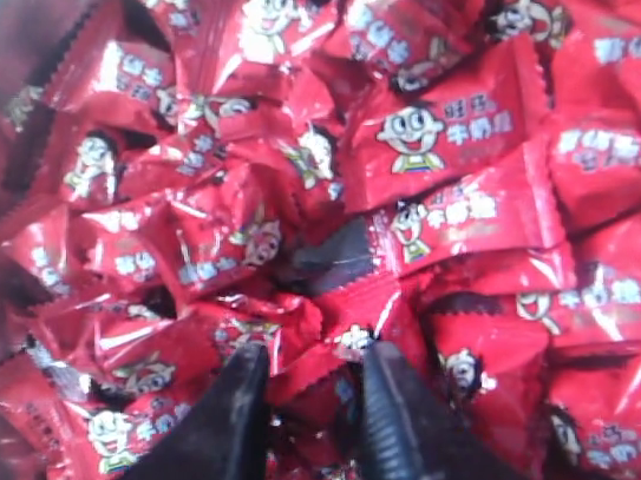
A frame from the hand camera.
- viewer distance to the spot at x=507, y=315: 0.12 m
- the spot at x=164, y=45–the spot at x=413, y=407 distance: 0.10 m
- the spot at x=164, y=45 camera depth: 0.13 m
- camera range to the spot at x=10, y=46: 0.13 m
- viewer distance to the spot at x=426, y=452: 0.08 m
